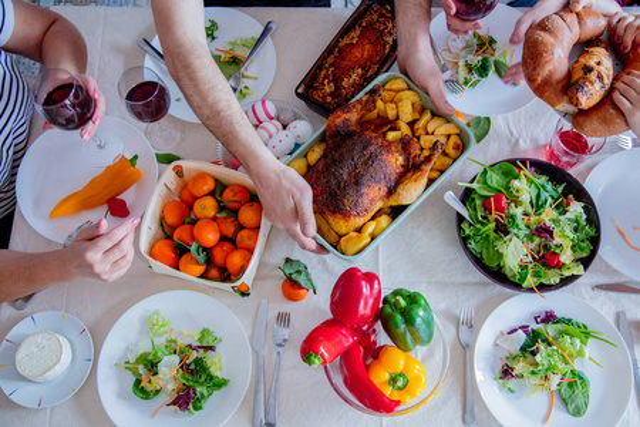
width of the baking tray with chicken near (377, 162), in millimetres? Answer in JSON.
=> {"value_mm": 208}
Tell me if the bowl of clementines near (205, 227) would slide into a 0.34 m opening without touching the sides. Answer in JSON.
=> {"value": true}
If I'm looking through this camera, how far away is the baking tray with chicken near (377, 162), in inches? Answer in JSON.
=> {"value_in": 39.7}
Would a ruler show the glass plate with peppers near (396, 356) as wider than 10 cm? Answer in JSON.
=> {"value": true}
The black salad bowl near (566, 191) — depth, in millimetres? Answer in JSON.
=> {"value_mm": 1067}
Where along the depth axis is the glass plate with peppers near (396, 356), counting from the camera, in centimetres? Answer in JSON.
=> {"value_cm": 97.9}
